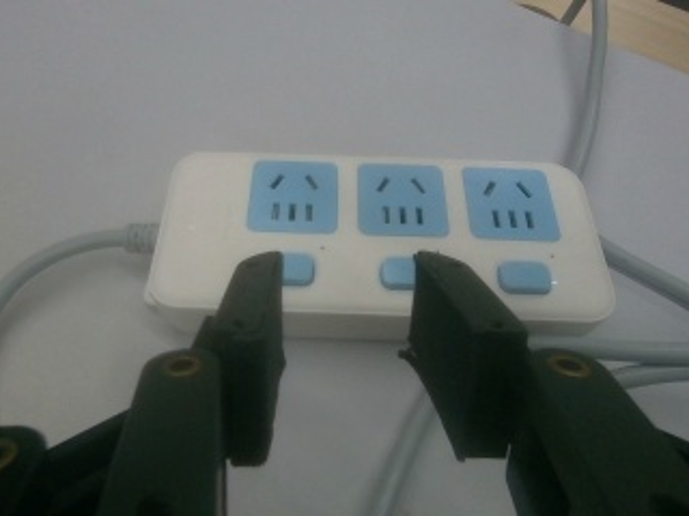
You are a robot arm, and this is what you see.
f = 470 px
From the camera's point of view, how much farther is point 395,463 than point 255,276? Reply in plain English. Taking point 255,276 as the reference, point 395,463 is farther away by 7.2 cm.
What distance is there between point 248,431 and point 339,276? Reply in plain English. Point 248,431 and point 339,276 are 9.4 cm apart.
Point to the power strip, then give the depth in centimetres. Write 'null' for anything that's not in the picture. 380,244, 17.4 cm
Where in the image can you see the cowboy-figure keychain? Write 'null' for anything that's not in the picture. null
